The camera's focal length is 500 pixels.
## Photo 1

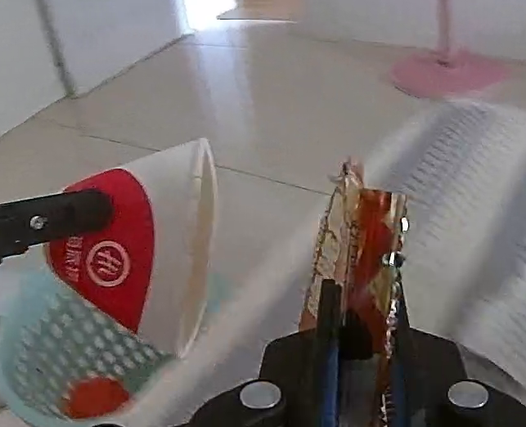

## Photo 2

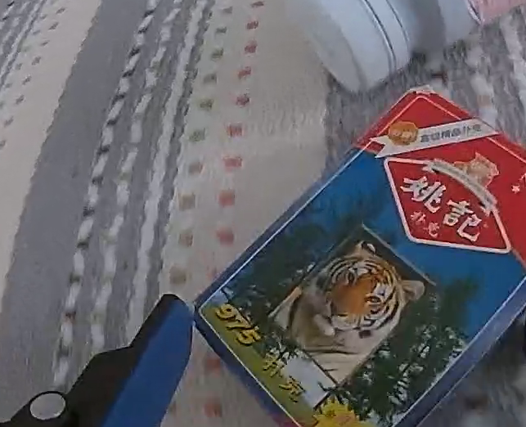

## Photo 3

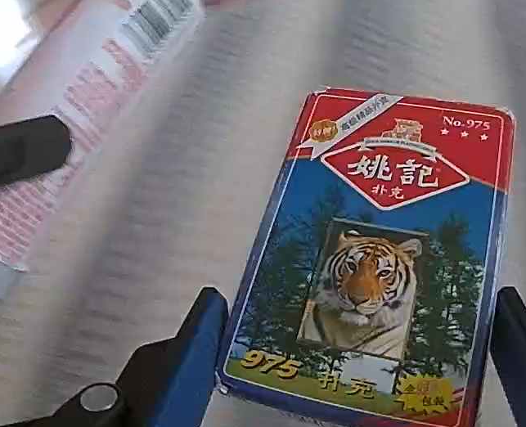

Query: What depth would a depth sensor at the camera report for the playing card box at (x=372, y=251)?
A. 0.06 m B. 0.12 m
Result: B
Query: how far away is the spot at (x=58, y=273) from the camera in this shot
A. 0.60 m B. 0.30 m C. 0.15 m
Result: B
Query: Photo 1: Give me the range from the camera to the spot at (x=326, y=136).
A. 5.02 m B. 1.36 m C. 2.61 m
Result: B
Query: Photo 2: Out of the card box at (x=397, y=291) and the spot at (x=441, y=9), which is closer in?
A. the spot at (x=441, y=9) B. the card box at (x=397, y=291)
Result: B
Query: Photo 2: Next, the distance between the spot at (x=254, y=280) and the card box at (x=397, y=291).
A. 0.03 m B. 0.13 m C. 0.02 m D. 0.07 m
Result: A
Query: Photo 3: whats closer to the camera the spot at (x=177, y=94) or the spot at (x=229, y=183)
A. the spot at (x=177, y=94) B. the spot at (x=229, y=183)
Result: B
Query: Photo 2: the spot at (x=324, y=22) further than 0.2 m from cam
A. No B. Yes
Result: A
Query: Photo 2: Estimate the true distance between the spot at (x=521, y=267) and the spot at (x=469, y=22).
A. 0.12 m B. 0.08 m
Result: B
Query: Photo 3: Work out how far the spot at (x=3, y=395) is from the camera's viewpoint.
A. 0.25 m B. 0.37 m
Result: A
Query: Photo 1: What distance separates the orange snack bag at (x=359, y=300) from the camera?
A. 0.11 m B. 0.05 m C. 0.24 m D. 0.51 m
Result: A
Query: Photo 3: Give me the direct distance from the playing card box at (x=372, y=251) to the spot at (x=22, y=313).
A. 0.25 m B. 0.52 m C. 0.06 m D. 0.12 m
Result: A
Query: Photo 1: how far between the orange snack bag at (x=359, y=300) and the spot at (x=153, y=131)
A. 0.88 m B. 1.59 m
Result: B
